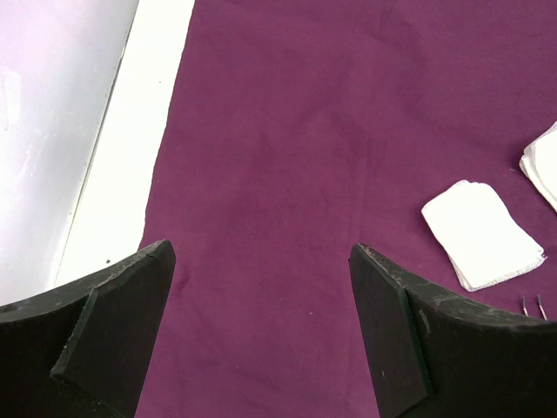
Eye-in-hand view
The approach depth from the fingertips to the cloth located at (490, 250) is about 1.8 inches.
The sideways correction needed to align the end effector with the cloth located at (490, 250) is 6.1 inches right.
